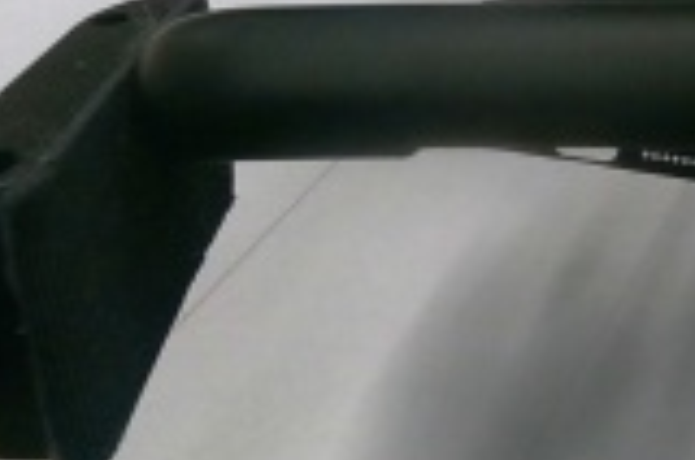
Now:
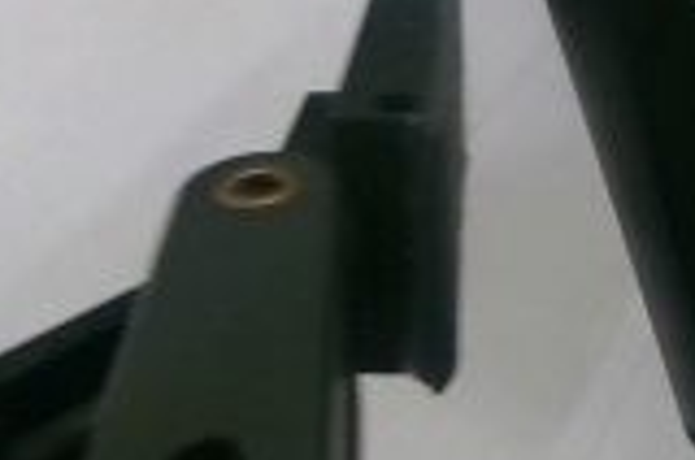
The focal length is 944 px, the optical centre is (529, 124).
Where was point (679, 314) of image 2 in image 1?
moved
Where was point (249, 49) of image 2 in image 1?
out of view
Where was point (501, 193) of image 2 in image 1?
hidden
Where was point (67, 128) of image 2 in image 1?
[12, 16]
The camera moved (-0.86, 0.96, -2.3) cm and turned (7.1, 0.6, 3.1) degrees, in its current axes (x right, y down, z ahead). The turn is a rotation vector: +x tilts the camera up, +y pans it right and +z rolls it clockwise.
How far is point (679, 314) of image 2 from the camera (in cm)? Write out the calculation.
In image 1: it moved, so can't triangulate
Depth ≈ 15.2 cm
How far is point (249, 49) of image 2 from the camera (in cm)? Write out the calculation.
In image 1: out of view, so can't triangulate
Depth ≈ 34.9 cm
